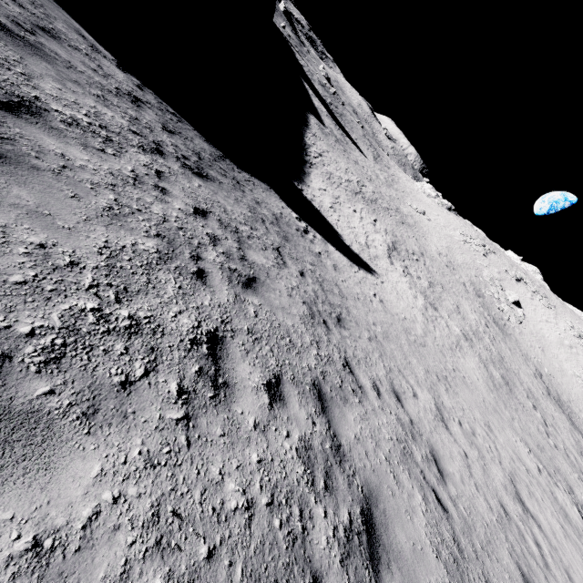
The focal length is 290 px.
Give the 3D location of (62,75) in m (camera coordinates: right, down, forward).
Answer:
(-4.27, -4.04, 5.44)

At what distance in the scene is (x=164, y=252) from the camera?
4.12 metres

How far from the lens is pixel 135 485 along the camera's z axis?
1942 mm

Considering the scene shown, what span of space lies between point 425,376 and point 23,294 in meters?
12.6

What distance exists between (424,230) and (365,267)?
113ft

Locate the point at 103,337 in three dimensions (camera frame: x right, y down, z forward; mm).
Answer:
(-1615, 395, 2502)

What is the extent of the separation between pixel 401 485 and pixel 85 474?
15.3 ft

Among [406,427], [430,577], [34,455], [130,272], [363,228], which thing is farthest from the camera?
[363,228]

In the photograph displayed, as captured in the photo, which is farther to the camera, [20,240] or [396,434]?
[396,434]

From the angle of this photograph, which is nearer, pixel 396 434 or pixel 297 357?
pixel 297 357

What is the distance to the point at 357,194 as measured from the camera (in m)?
32.8

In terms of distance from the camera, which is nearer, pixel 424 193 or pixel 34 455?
pixel 34 455

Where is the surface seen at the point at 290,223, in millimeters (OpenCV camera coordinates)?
(-66, -3279, 14086)

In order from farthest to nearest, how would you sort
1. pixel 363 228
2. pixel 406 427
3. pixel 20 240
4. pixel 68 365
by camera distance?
pixel 363 228
pixel 406 427
pixel 20 240
pixel 68 365

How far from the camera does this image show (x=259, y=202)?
479 inches

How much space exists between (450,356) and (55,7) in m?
21.6

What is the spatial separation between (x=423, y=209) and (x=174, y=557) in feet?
210

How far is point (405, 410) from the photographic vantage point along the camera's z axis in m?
7.62

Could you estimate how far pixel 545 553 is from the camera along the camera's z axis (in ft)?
24.6

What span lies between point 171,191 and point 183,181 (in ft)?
3.59

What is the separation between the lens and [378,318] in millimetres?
13305

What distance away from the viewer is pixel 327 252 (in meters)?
15.8

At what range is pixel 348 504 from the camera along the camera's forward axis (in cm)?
346
